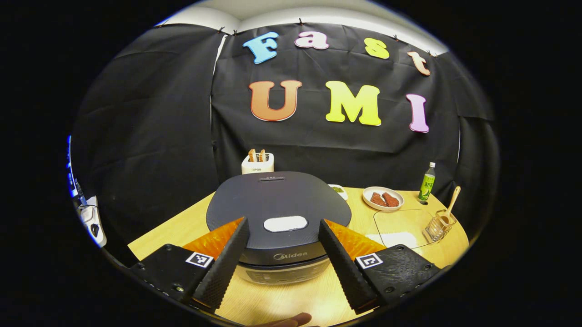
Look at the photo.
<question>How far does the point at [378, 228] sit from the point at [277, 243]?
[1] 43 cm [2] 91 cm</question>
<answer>1</answer>
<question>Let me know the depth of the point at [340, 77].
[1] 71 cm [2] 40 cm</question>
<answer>1</answer>
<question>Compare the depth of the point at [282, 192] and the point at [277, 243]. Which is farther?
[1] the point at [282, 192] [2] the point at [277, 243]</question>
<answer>1</answer>
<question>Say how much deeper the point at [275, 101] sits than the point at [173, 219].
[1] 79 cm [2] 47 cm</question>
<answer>2</answer>
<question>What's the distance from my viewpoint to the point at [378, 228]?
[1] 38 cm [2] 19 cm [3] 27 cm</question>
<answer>1</answer>
